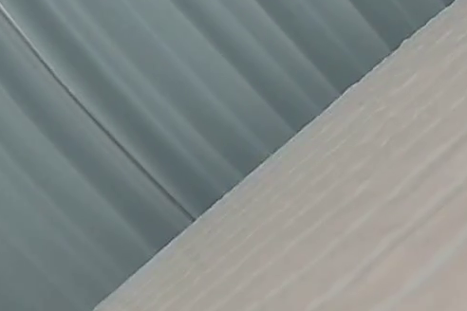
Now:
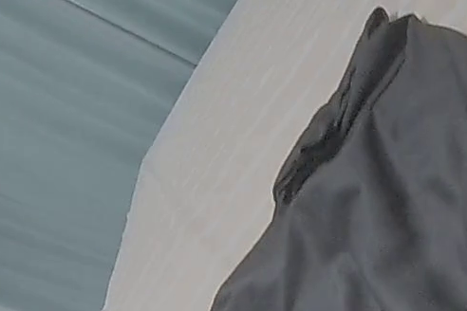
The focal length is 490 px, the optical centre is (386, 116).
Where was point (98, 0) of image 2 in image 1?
[108, 114]
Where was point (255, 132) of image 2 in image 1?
out of view
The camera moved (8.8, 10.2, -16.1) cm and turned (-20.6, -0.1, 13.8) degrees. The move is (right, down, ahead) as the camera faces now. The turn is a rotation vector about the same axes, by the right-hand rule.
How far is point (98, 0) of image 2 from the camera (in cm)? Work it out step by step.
Match in image 1: (108, 114)
Lens distortion: too large to triangulate
Depth ≈ 142.5 cm
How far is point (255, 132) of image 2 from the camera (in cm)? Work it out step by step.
Match in image 1: out of view, so can't triangulate
Depth ≈ 54.2 cm
